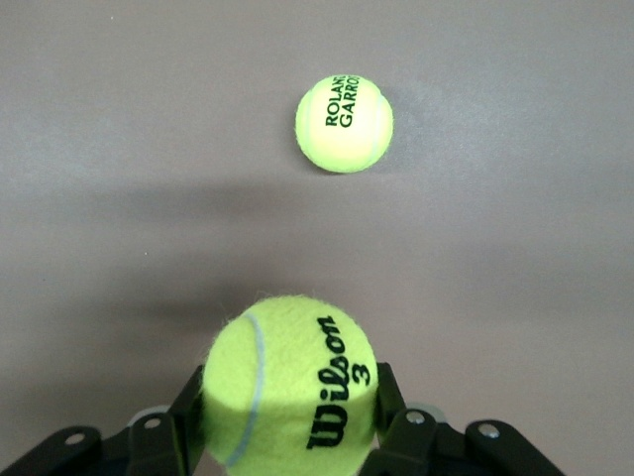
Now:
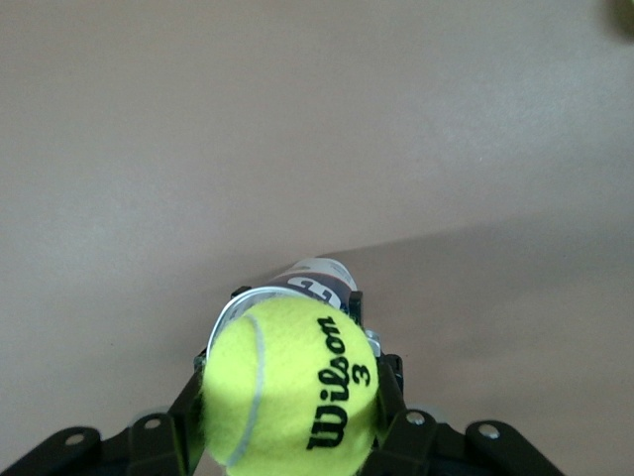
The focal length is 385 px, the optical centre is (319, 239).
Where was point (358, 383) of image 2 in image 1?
moved
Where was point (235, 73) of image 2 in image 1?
out of view
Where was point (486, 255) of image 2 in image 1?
[144, 357]
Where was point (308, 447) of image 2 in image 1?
moved
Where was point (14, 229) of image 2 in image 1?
out of view
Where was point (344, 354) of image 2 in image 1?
moved
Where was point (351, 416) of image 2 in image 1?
moved
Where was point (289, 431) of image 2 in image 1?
moved
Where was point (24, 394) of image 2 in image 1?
out of view
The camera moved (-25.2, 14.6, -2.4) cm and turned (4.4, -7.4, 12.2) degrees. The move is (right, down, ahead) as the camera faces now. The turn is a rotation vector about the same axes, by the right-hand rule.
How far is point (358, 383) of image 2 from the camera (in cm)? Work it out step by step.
In image 1: it moved, so can't triangulate
Estimated depth ≈ 12.0 cm
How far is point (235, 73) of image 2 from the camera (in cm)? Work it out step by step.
In image 1: out of view, so can't triangulate
Estimated depth ≈ 38.8 cm
